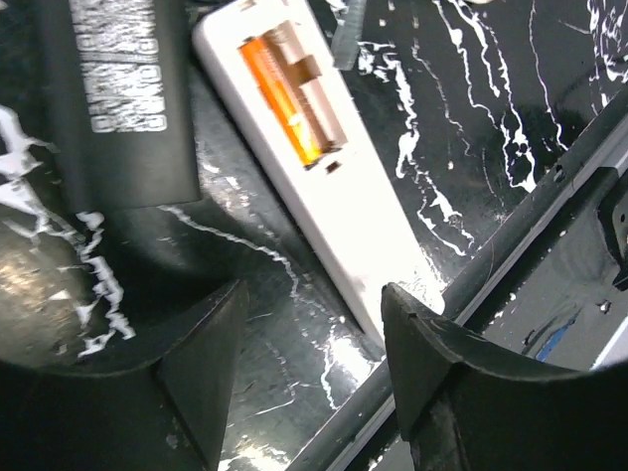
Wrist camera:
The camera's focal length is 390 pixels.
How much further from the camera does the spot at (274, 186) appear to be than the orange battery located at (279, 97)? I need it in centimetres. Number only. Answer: 2.3
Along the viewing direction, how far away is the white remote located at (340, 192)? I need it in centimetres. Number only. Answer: 14.5
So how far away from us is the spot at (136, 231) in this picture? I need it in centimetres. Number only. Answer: 13.2
